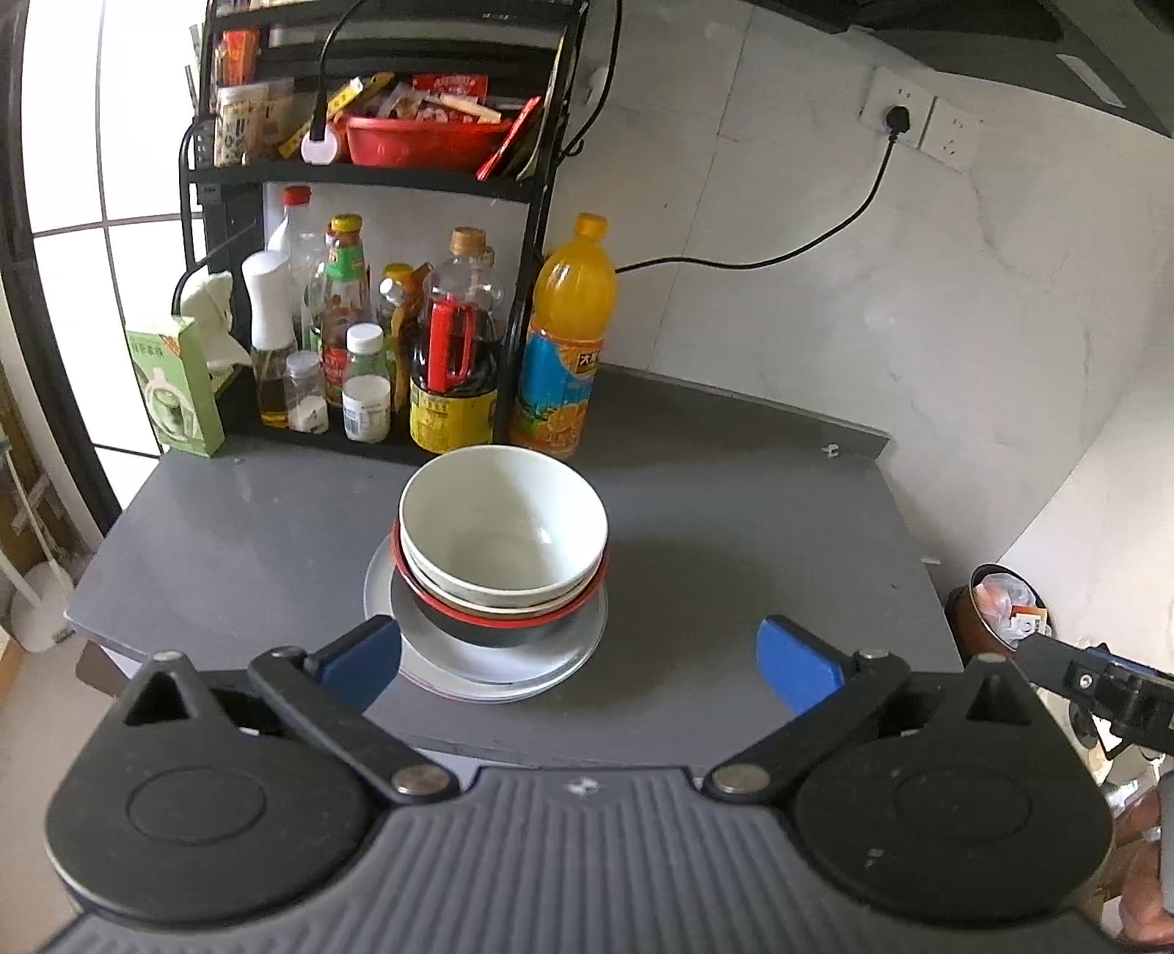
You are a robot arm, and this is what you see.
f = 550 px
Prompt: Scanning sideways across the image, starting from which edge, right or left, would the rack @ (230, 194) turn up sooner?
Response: left

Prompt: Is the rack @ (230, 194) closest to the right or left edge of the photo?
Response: left

